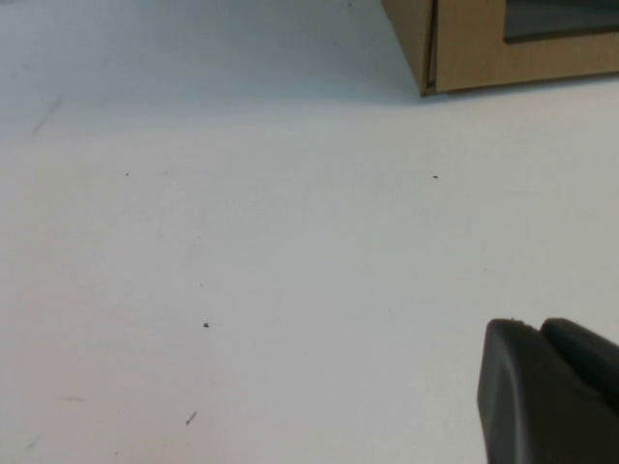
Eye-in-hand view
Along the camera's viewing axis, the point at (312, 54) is 51 centimetres out.
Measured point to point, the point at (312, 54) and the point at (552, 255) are 29 centimetres apart.
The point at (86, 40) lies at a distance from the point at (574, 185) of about 47 centimetres.
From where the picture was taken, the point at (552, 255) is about 30 centimetres away.
